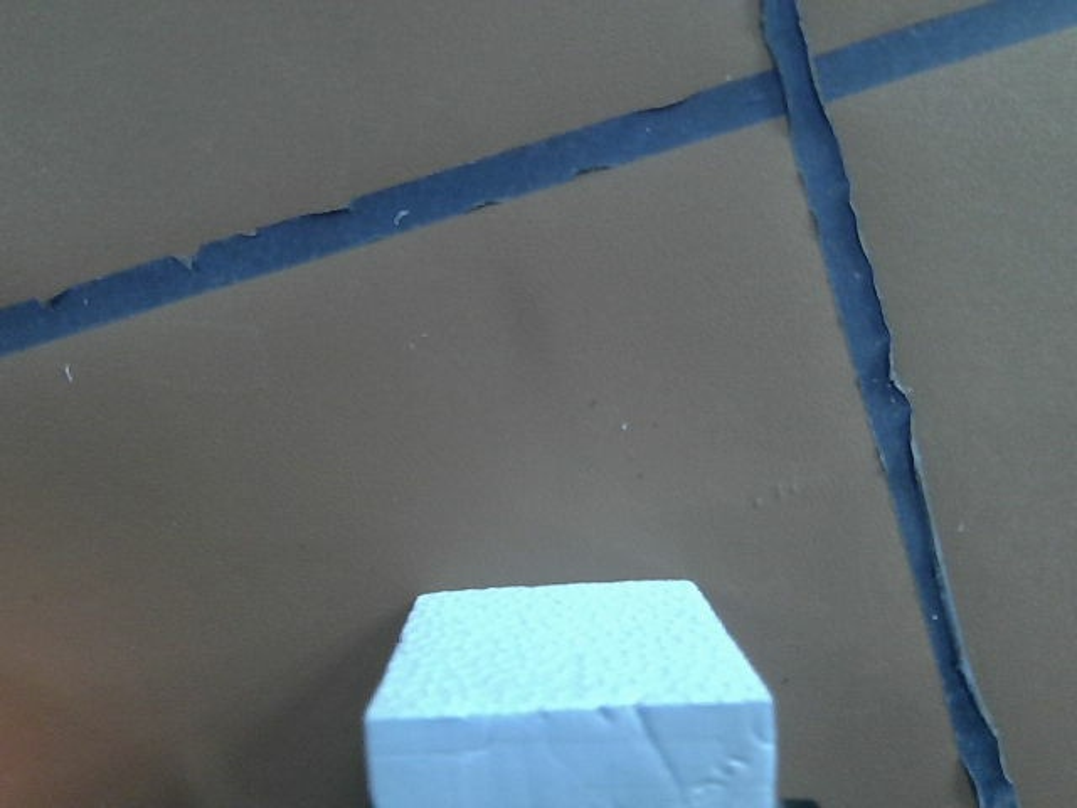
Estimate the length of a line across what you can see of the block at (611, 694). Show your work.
Actual size ≈ 5.7 cm
Edges: (376, 694), (769, 694)
Apparent size = 769 - 376 = 393 px
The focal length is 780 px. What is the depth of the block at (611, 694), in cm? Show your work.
Depth = focal length × actual size / apparent size = 780 × 5.7 / 393 = 11.3 cm
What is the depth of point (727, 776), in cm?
11.0
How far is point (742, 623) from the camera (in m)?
0.170
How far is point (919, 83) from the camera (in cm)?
16.3
